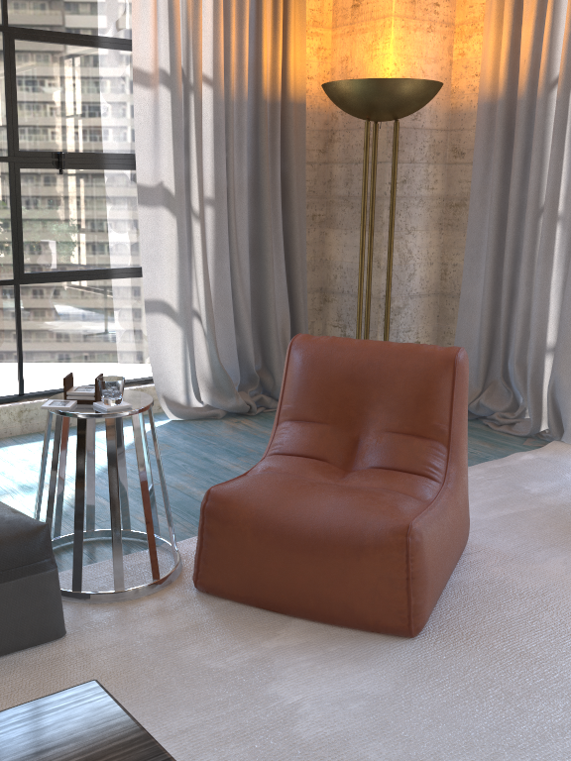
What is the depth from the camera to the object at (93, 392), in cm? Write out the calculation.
Opposite edges: (42, 404), (132, 408)
Actual span across the view: about 29.7 cm
Span in the image = sqrt((132 - 42)^2 + (408 - 404)^2) = 90 px
Focal length: about 880 px
Depth = focal length * actual span / span in the image = 880 * 29.7 / 90 = 290.4 cm
